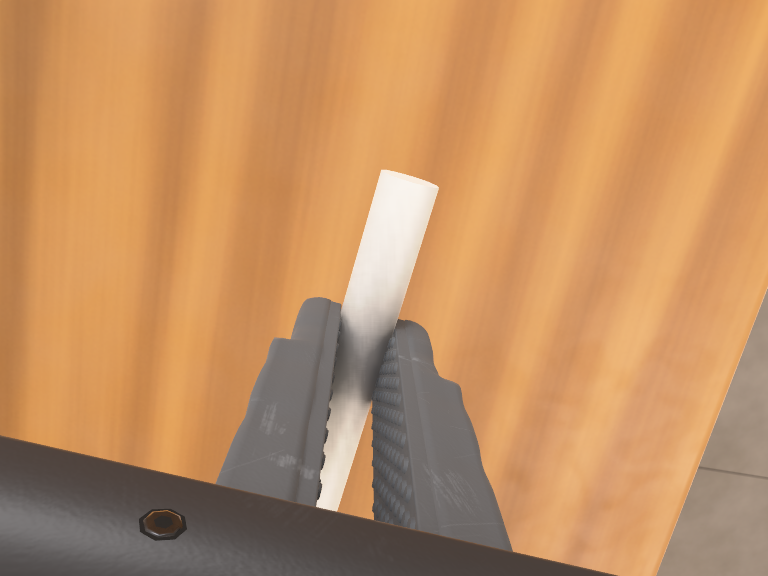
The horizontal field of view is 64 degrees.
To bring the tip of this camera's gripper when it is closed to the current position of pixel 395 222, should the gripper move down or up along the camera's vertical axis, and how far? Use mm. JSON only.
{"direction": "up", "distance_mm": 34}

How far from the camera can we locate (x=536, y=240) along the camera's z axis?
0.959 feet

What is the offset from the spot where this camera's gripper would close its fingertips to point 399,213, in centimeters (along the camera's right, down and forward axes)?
(1.2, -3.7, -2.7)

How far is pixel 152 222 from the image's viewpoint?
0.286m

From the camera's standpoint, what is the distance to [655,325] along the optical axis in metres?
0.306

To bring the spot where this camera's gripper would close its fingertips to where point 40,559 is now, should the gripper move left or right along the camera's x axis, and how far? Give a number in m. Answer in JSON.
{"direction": "left", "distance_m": 0.023}

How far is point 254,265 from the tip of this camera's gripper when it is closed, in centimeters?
12.4

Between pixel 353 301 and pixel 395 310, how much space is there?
0.039 feet

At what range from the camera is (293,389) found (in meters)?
0.120

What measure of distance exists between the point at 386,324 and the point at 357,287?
13mm

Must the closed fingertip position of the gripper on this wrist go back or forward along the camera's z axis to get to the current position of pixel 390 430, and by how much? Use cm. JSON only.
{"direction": "back", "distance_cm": 5.1}

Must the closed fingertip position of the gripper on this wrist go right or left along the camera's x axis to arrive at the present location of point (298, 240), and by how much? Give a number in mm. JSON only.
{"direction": "left", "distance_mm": 32}

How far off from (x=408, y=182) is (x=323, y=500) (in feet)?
0.318

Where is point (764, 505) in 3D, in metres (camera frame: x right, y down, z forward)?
(0.767, 0.438, 1.236)

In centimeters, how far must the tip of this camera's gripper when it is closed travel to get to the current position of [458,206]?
12.4

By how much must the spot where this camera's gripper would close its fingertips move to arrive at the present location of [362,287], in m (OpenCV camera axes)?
(0.002, -0.018, -0.020)

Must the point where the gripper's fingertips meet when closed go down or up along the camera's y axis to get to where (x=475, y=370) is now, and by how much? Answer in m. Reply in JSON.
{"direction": "down", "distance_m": 0.025}

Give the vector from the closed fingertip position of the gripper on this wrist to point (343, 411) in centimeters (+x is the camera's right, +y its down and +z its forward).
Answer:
(-0.3, 1.7, -1.1)

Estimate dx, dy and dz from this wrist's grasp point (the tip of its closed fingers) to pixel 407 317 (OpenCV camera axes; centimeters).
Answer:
(2.0, -0.3, 11.8)

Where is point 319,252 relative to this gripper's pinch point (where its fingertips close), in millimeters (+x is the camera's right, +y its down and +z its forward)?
(-23, -34, 107)
